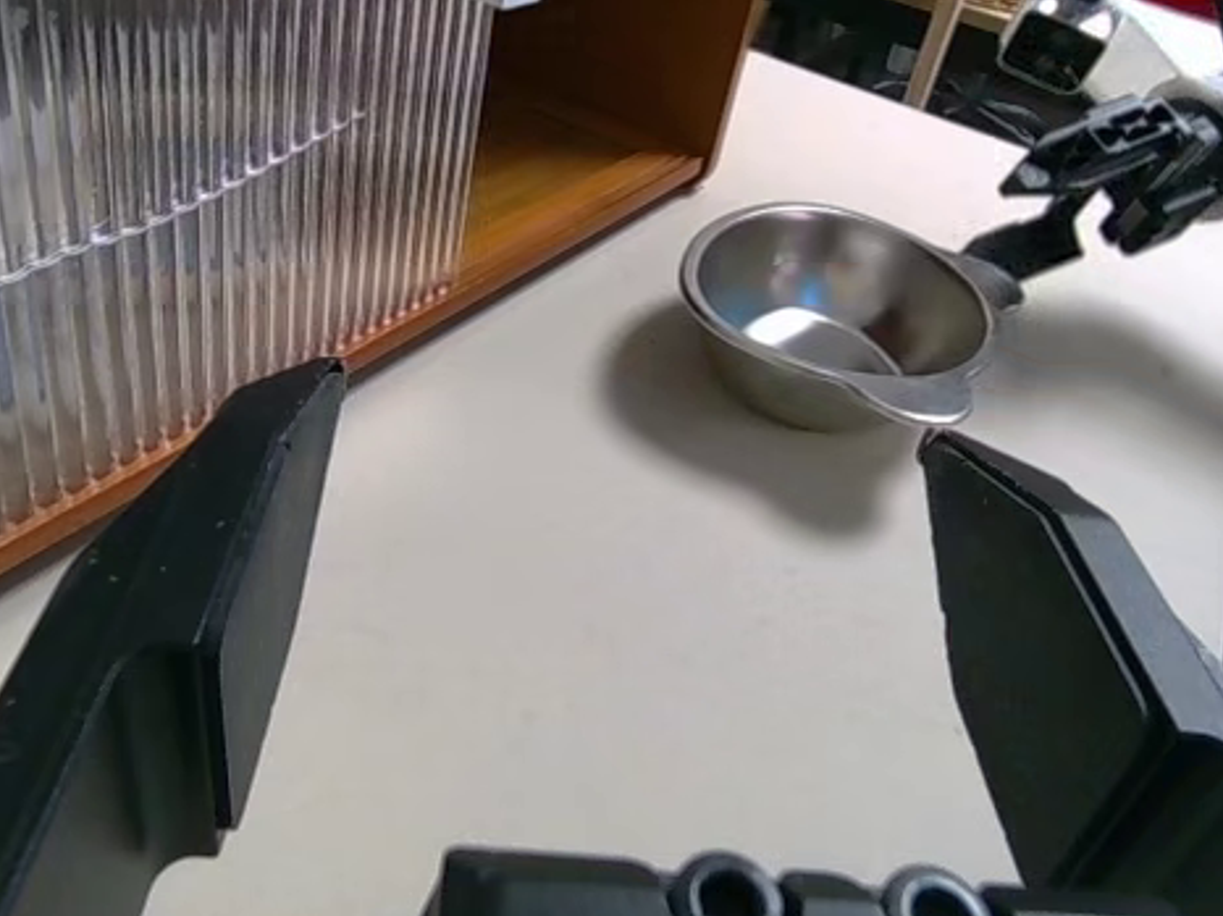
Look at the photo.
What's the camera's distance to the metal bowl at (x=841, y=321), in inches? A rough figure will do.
About 17 inches.
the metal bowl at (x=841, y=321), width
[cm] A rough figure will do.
About 11 centimeters.
